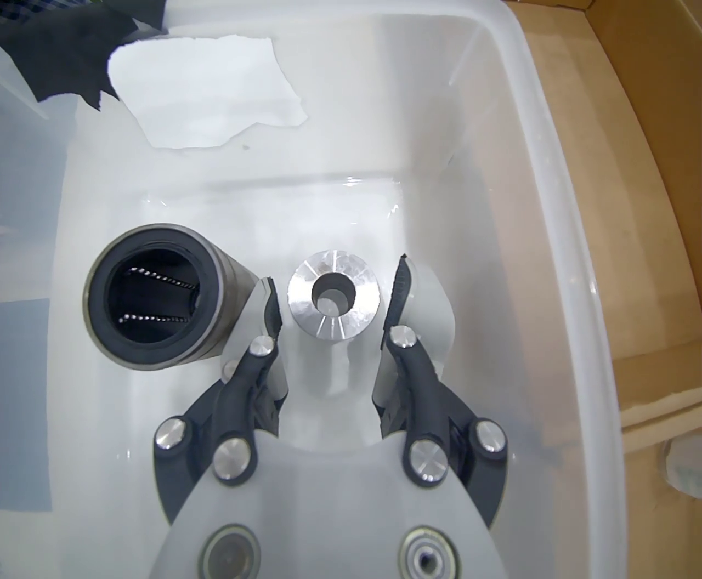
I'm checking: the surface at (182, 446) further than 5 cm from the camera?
yes
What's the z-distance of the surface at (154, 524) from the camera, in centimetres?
It's about 13.6 cm away.
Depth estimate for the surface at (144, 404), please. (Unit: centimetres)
I'd say 14.7 cm.
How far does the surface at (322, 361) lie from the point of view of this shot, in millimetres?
Its depth is about 154 mm.
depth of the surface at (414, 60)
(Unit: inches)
Estimated at 3.9 in.
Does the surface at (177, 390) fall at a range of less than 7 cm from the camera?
no
